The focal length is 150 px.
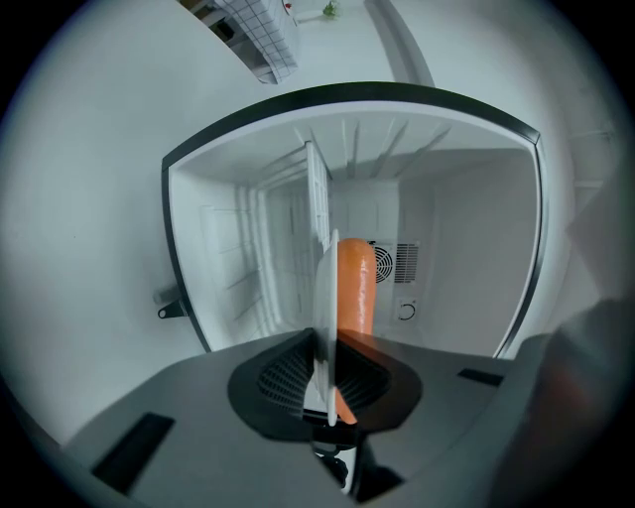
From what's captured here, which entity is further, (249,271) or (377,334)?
(377,334)

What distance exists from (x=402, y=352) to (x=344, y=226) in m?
0.268

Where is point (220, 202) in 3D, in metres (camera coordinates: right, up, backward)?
(-0.160, 0.086, -0.213)

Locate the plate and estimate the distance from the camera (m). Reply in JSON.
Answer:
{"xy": [323, 297], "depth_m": 0.099}

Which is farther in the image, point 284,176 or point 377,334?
point 377,334

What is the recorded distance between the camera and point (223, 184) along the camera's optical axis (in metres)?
0.209

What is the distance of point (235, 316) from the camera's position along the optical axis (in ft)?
0.806

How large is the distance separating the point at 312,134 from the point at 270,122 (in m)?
0.038

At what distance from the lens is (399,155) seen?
15.1cm

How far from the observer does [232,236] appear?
24.5cm

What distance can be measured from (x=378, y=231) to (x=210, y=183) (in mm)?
311

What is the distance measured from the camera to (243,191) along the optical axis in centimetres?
26.1

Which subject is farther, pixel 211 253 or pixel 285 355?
pixel 211 253

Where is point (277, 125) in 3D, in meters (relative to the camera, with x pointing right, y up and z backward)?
(-0.033, 0.104, -0.095)

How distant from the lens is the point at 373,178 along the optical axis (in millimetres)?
255

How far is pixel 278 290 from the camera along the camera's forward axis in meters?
0.374

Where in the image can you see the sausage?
(356, 288)

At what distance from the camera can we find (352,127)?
0.103 m
